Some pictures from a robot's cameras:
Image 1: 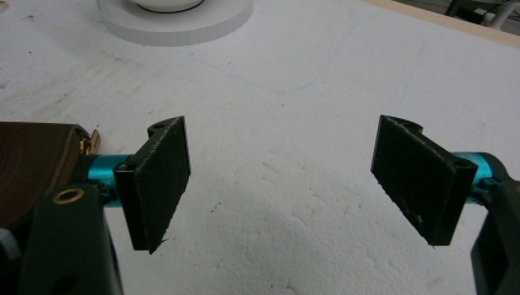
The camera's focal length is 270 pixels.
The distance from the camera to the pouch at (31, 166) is 14 centimeters.
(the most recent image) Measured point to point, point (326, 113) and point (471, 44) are 19 centimeters apart.
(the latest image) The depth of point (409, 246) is 14 centimeters.
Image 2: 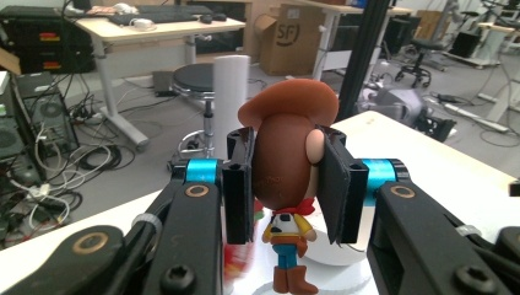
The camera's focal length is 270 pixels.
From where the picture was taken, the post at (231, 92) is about 16 centimeters away.
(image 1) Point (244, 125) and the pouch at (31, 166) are 13 centimeters apart.
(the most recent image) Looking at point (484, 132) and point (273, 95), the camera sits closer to point (273, 95).
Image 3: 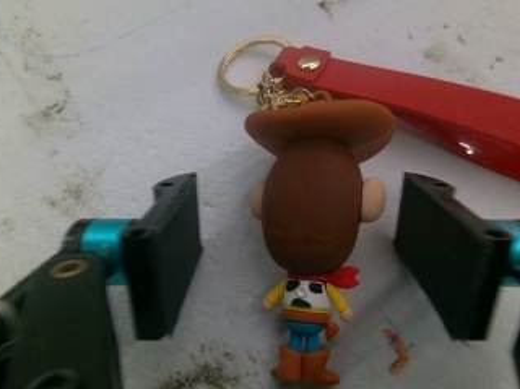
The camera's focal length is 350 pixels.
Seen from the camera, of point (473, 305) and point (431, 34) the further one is point (431, 34).
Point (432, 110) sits 11 centimeters from the camera.
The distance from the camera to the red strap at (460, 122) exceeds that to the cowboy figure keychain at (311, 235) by 2 centimeters.
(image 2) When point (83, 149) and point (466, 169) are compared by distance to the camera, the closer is point (466, 169).
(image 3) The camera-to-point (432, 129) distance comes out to 11 centimeters.
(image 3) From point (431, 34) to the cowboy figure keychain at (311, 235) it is 11 centimeters.
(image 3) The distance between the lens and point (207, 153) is 12 centimeters.
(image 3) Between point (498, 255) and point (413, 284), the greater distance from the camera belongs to point (413, 284).
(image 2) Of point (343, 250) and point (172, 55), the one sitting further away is point (172, 55).
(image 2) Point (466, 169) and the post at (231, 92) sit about 61 centimeters from each other.
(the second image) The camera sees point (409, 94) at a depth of 195 centimeters.
